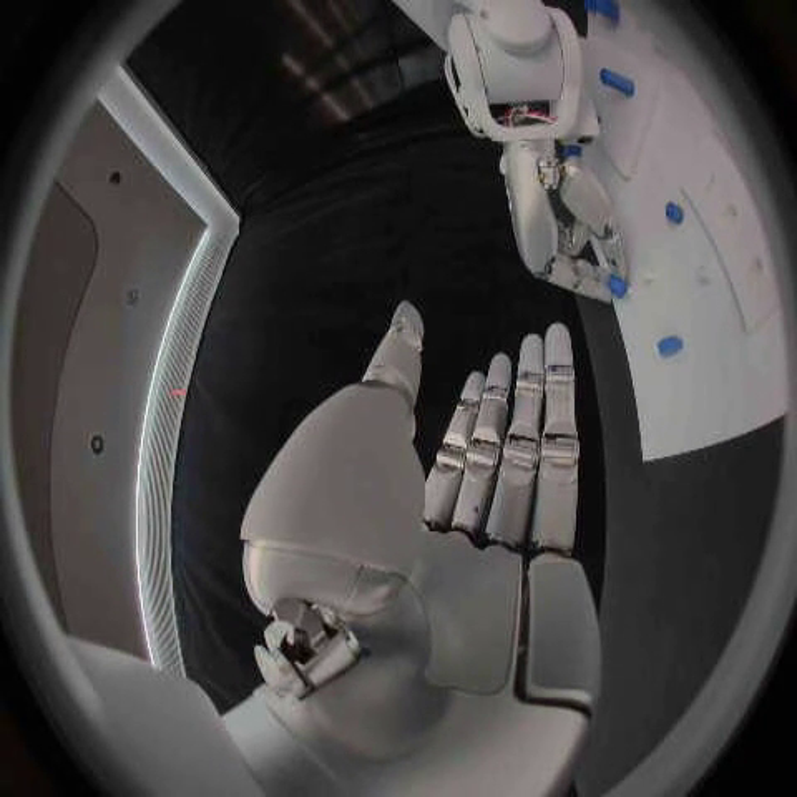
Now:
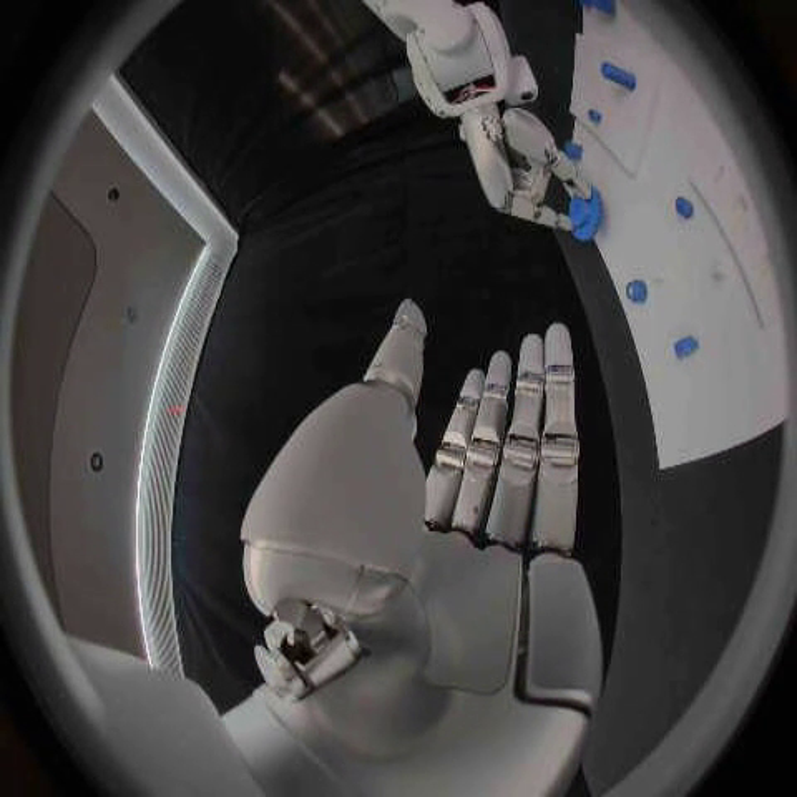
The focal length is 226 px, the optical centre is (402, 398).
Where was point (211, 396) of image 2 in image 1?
[211, 379]
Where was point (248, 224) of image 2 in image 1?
[249, 207]
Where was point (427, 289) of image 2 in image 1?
[427, 280]
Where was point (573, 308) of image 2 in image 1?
[571, 308]
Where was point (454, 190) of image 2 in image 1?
[456, 181]
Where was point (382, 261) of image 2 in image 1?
[383, 249]
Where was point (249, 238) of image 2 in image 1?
[251, 221]
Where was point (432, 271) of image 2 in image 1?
[432, 262]
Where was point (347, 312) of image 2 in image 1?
[348, 299]
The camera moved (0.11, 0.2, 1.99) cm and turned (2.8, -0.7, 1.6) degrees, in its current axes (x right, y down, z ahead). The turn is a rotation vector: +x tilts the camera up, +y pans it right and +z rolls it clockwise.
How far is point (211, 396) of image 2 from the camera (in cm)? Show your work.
In image 1: (211, 379)
Lens distortion: too large to triangulate
Depth by eye ~ 91.7 cm
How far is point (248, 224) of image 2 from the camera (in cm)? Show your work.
In image 1: (249, 207)
Lens distortion: too large to triangulate
Depth by eye ~ 137.5 cm
